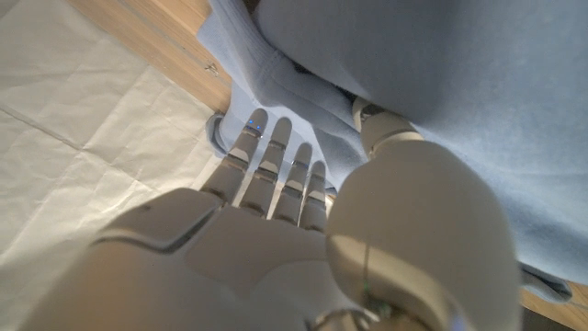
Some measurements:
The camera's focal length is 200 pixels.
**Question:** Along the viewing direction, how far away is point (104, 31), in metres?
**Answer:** 0.504

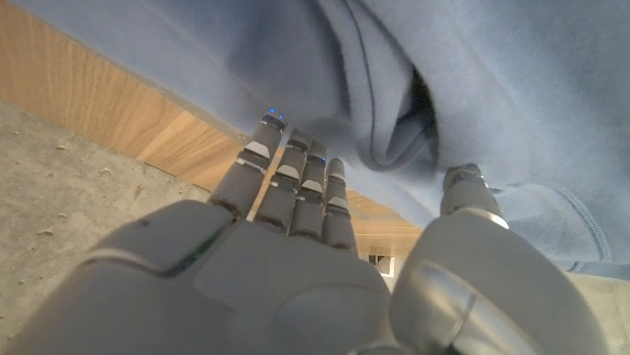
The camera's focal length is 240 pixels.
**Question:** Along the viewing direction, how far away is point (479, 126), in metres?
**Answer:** 0.103

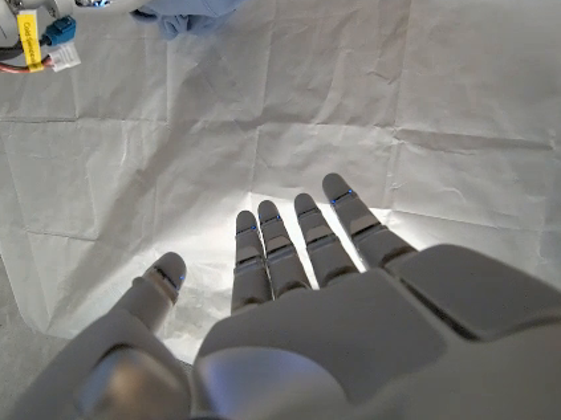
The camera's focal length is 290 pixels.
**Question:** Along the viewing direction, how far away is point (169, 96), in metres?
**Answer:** 0.634

